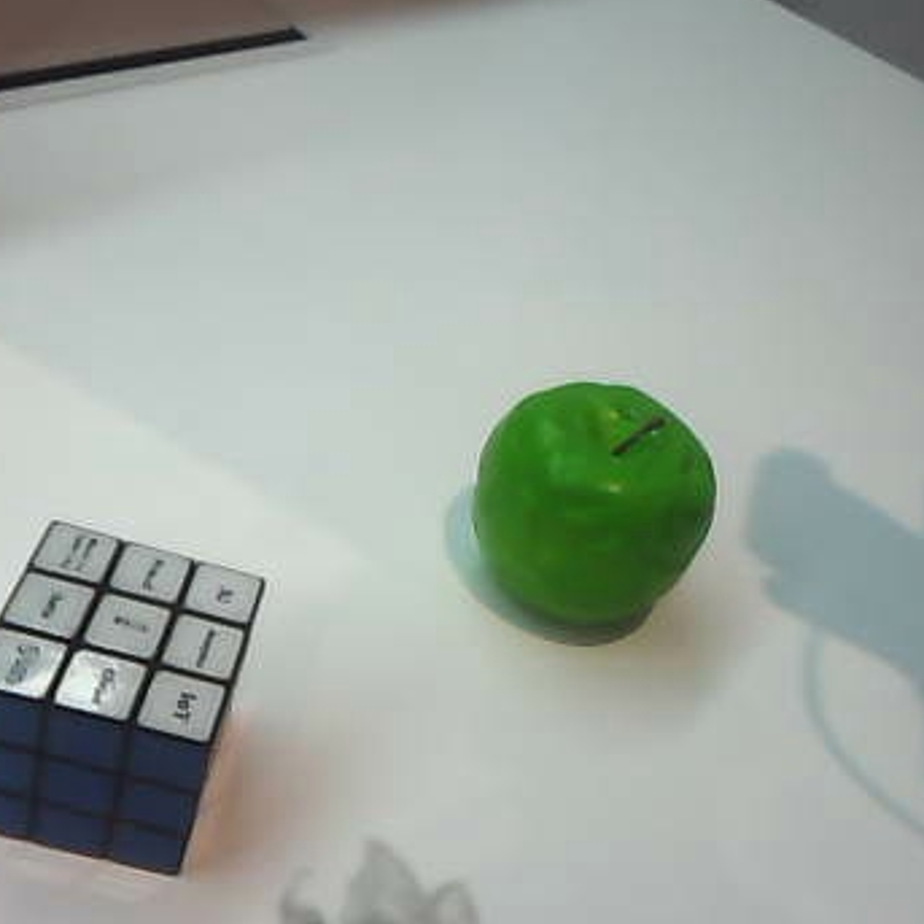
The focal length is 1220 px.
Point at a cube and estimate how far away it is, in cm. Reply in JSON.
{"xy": [103, 672], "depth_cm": 28.3}
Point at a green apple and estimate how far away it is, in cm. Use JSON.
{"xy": [594, 497], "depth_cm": 37.9}
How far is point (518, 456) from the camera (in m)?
0.39
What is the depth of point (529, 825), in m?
0.36
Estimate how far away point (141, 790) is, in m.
0.29
